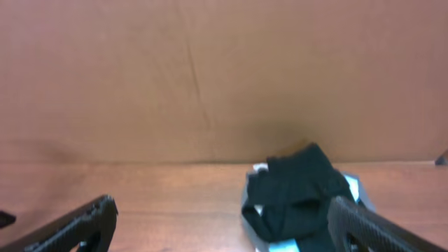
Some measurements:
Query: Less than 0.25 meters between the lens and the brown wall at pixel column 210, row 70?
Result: No.
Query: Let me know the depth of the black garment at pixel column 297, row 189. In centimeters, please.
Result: 44 centimeters.
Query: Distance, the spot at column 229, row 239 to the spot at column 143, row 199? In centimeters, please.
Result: 28 centimeters.
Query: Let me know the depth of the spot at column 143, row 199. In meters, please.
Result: 0.68 meters.
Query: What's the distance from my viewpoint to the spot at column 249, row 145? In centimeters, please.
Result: 66 centimeters.
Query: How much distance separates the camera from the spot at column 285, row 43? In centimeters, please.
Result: 41 centimeters.
